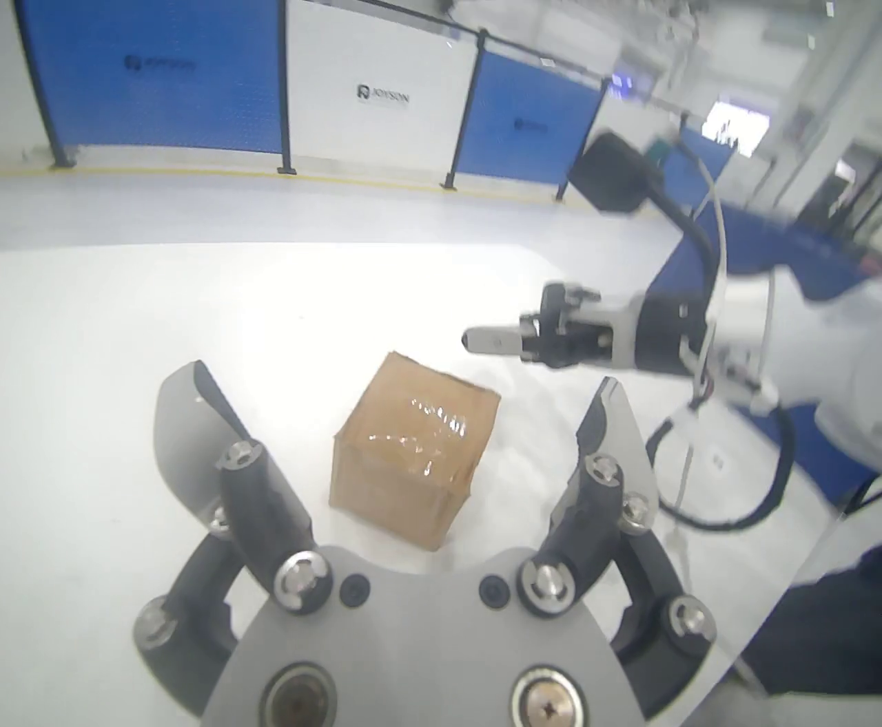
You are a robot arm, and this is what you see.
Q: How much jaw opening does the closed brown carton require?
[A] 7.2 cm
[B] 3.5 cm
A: [A]
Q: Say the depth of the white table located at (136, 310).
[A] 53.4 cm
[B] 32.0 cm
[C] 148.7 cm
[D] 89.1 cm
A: [B]
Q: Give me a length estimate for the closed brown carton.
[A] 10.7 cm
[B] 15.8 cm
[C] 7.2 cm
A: [A]
